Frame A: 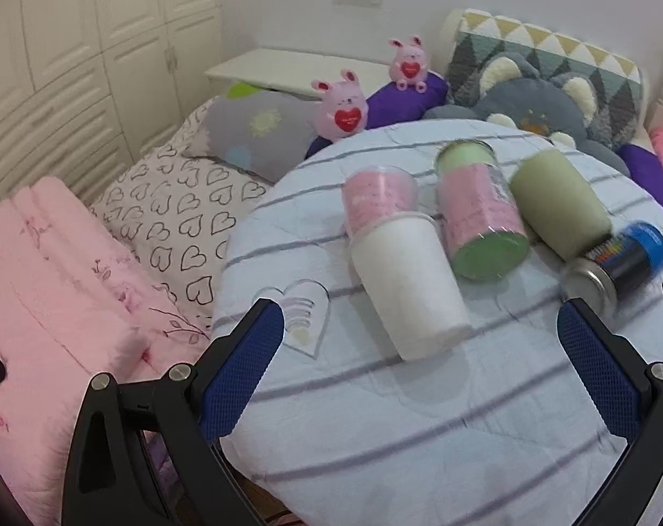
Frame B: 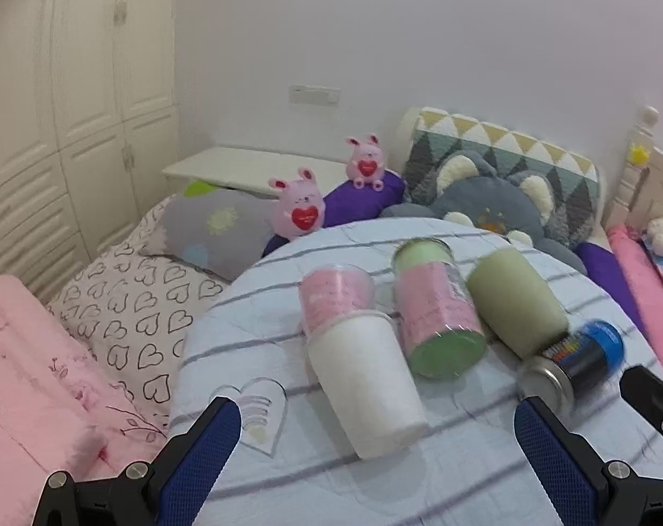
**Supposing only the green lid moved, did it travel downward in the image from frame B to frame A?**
no

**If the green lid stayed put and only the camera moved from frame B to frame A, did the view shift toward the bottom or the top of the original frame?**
the bottom

